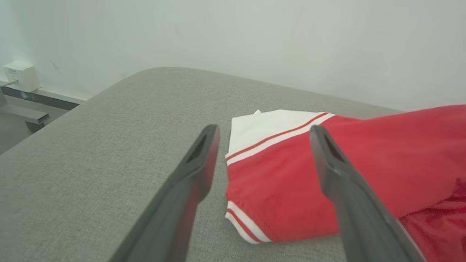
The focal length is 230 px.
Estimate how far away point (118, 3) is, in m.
0.615
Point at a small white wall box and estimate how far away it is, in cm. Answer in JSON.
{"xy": [19, 70], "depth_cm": 72.8}
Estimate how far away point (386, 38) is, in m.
0.560
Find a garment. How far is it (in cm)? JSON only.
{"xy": [452, 161], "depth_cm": 21.5}
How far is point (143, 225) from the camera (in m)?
0.060
